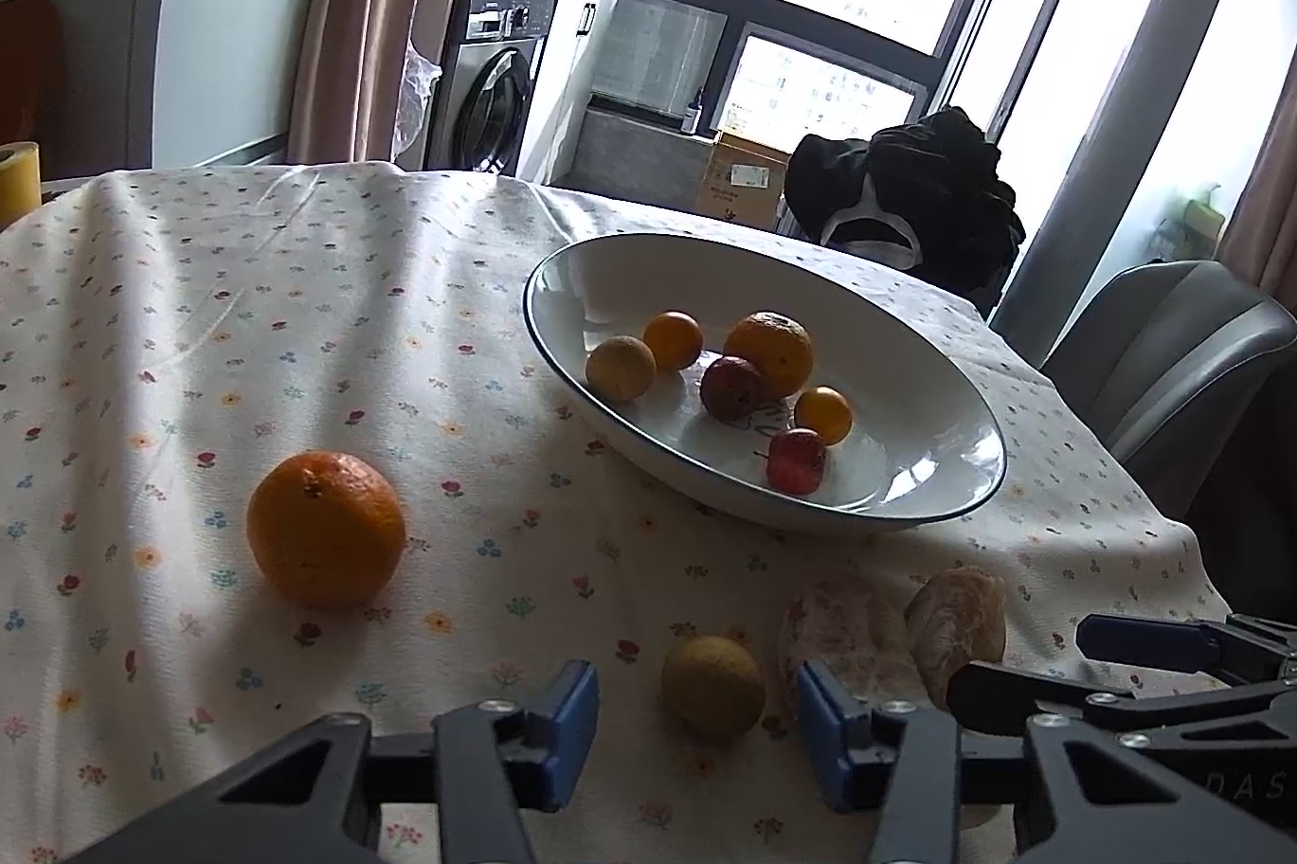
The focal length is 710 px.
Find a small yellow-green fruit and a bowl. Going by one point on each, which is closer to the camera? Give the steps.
Small yellow-green fruit: pixel (713, 685), depth ≈ 17.3 cm
Bowl: pixel (936, 405), depth ≈ 31.8 cm
Compare the depths: 17.3 < 31.8
Closer: small yellow-green fruit
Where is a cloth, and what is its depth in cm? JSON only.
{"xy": [234, 331], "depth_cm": 24.3}
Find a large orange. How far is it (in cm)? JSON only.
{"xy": [326, 529], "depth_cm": 15.6}
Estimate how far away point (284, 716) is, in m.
0.144
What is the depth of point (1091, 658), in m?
0.243
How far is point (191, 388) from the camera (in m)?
0.211
